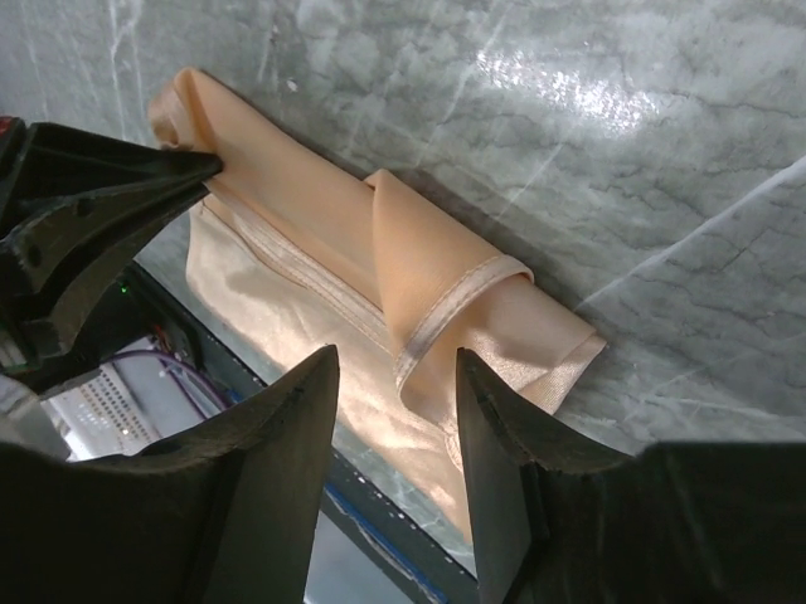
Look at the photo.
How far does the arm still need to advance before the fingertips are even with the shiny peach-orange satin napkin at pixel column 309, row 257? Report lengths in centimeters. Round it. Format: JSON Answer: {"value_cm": 8}
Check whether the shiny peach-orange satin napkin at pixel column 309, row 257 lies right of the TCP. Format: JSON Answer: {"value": false}
